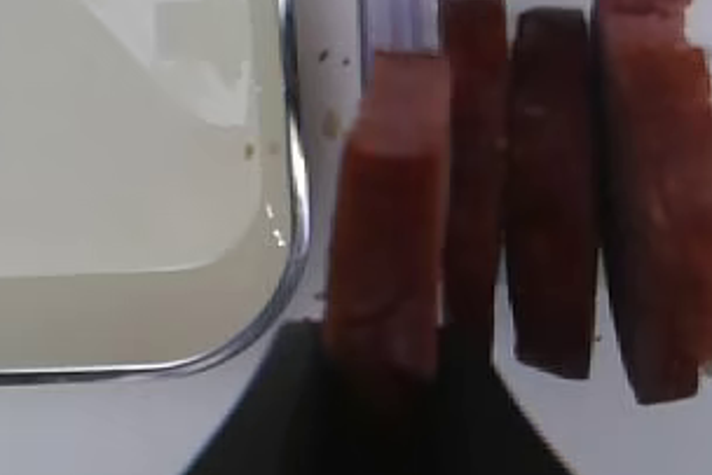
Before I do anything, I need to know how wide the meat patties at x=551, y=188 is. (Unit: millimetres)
13 millimetres.
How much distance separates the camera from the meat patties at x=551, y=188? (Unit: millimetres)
160 millimetres.
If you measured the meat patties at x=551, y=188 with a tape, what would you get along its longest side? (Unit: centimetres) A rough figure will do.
6 centimetres.
